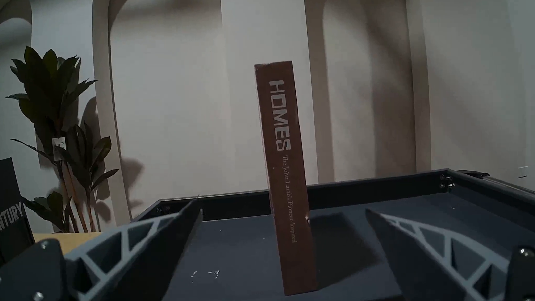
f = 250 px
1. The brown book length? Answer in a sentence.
I make the brown book about 26.9 cm.
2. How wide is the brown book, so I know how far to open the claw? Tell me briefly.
Something like 4.1 cm.
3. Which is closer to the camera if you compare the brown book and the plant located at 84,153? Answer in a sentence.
That would be the brown book.
